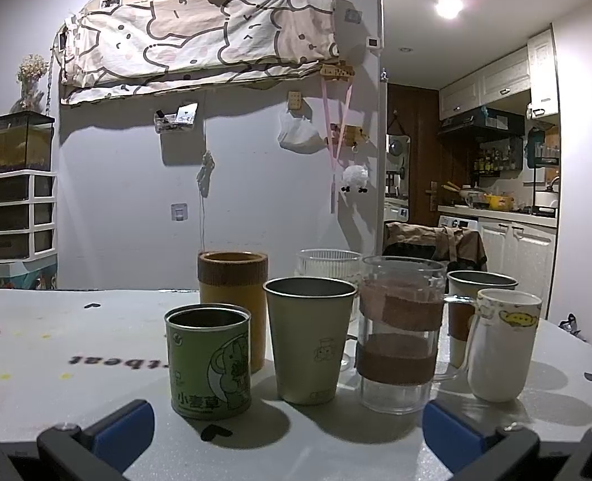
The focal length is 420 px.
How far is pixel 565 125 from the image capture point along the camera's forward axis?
5.488 feet

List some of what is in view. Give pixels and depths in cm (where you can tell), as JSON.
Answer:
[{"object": "white table", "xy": [58, 325], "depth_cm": 52.4}, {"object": "green tin", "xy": [208, 362], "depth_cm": 30.3}, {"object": "bamboo tube", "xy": [232, 297], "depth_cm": 38.9}, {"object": "pale green metal cup", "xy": [309, 339], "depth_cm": 32.7}, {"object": "white mug", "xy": [503, 345], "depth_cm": 32.2}, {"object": "ribbed clear cup", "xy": [328, 260]}]

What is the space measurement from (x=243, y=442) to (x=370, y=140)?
3.879ft

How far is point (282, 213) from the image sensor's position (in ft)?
4.382

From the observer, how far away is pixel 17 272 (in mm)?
1034

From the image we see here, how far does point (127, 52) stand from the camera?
121.2 centimetres

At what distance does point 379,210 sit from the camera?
4.455 feet

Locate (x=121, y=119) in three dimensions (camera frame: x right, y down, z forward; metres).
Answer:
(-0.576, -0.418, 1.266)

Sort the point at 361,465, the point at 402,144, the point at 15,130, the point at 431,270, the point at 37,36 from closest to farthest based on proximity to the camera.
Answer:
the point at 361,465 → the point at 431,270 → the point at 15,130 → the point at 37,36 → the point at 402,144

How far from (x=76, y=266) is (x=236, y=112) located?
750 millimetres

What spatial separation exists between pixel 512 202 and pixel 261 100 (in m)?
2.243

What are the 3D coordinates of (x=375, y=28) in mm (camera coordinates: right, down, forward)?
(271, -738, 1286)

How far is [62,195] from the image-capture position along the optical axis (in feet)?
4.195

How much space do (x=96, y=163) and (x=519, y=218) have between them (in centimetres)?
212.2

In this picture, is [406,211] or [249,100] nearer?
[249,100]

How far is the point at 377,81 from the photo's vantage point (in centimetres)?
130.3

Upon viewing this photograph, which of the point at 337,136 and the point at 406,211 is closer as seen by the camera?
the point at 337,136

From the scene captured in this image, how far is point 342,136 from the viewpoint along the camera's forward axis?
4.259 feet
